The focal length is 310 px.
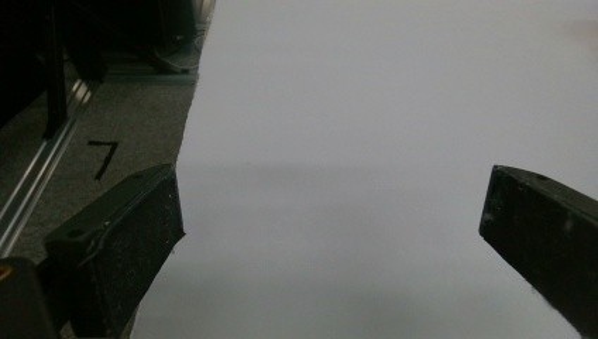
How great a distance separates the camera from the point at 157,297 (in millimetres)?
143

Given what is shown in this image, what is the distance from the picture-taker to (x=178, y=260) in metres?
0.154
